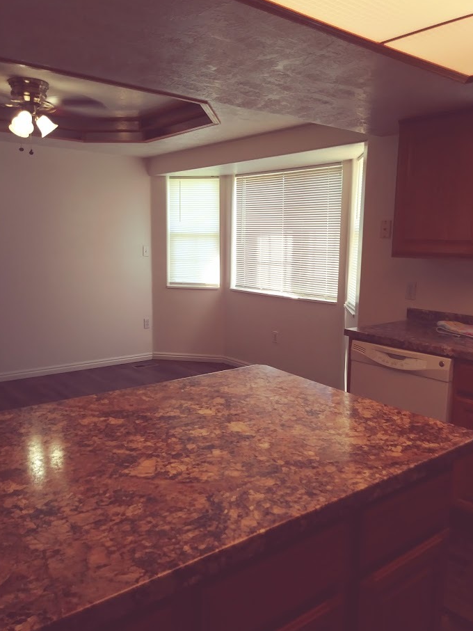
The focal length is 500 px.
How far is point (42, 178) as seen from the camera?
5.12 meters

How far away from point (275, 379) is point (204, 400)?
317 millimetres

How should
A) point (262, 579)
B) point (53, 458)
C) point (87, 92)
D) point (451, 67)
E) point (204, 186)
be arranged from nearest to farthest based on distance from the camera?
point (262, 579), point (53, 458), point (451, 67), point (87, 92), point (204, 186)

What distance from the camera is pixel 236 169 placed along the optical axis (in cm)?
524

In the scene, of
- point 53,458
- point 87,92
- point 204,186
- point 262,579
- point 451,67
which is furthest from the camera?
point 204,186

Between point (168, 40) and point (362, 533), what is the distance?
1839 mm

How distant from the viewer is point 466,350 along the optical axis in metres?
2.55

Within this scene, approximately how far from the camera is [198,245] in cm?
589

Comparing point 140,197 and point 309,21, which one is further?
point 140,197

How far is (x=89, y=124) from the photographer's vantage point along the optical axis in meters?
4.62

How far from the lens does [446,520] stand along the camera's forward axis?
1.27 meters

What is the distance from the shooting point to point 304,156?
440 cm

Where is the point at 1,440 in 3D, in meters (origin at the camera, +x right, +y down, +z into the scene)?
(-0.56, 0.30, 1.20)

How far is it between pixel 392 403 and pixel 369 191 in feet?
5.34

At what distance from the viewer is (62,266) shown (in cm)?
537

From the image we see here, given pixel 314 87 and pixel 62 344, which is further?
pixel 62 344

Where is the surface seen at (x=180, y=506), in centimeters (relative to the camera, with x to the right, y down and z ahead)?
(-10, 34, 90)

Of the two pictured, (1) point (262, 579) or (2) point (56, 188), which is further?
(2) point (56, 188)

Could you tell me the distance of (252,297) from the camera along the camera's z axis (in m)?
5.54

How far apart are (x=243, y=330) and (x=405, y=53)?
3.87 meters

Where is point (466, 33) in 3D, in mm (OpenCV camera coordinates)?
(835, -1026, 1829)

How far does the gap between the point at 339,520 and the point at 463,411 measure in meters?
1.82

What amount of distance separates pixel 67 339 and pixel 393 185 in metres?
3.73
